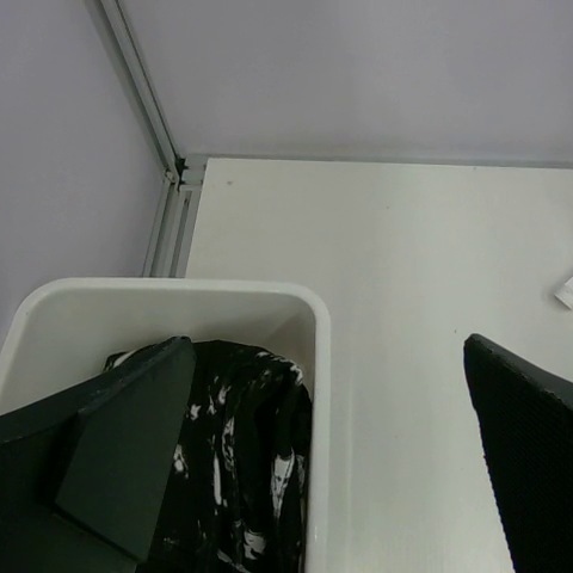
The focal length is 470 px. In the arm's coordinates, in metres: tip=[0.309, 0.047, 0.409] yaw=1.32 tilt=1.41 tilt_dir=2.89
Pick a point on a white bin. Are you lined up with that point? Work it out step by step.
White bin: at (72, 322)
Spot straight below the gripper: (326, 469)
Gap right in the picture ~ -0.243 m
Gap up in the picture ~ 0.134 m
Picture right, in the arm's axes = (cos(yaw), sin(yaw)) = (cos(1.32), sin(1.32)) = (0.248, 0.969)
Picture up, in the arm's axes = (-sin(yaw), cos(yaw)) = (-0.969, 0.248)
Move = gap right * picture right + gap up * picture up = -0.243 * (0.248, 0.969) + 0.134 * (-0.969, 0.248) = (-0.190, -0.202) m
New position = tip + move = (0.309, 0.047) + (-0.190, -0.202) = (0.119, -0.155) m
Distance to move = sqrt((-0.190)**2 + (-0.202)**2) = 0.277 m
Lined up (within 0.02 m)? 0.277 >= 0.02, so no
